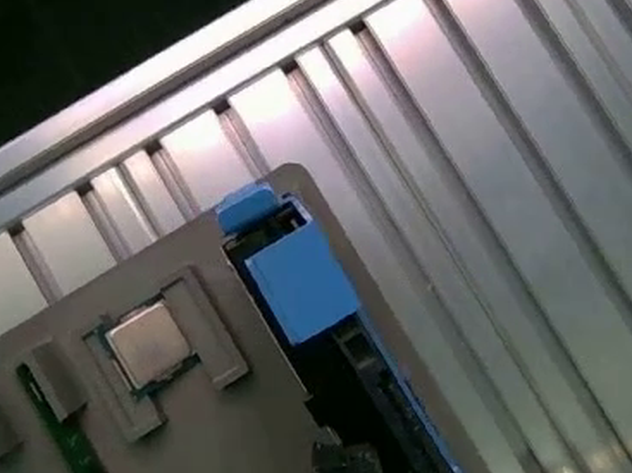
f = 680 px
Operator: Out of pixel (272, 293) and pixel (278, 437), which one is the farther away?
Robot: pixel (278, 437)
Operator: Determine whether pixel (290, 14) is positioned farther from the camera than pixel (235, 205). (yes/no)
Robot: Yes.
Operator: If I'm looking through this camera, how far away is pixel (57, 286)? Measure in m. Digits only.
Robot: 0.335
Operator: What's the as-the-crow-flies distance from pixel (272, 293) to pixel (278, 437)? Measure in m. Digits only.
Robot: 0.171
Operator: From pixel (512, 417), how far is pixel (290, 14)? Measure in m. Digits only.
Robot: 0.227
